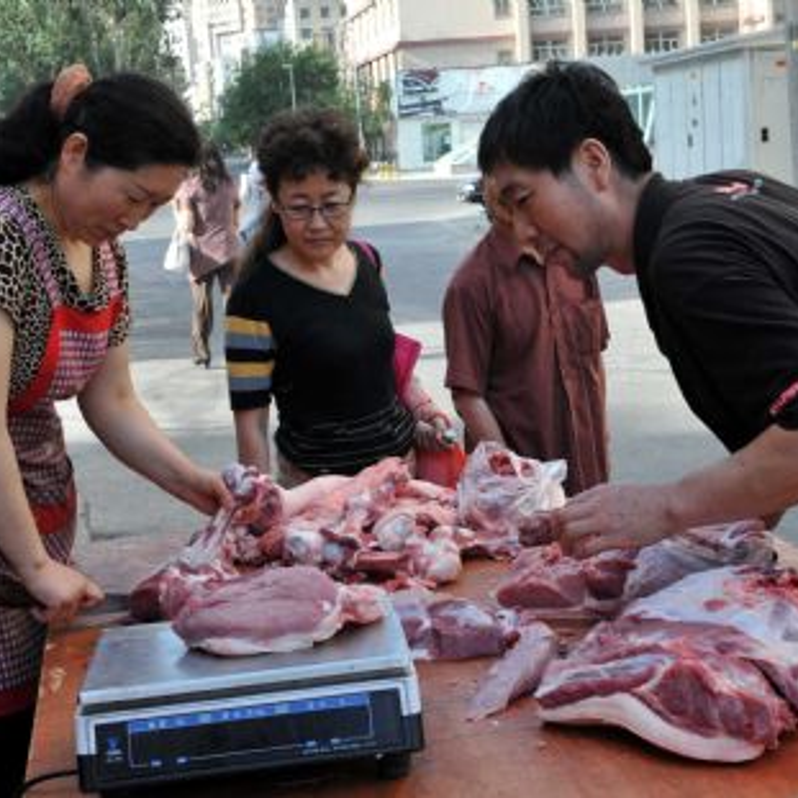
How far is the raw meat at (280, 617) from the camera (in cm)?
218.2
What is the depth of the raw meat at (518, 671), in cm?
227.7
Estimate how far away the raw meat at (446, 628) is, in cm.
249.0
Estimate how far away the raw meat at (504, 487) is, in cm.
331.6
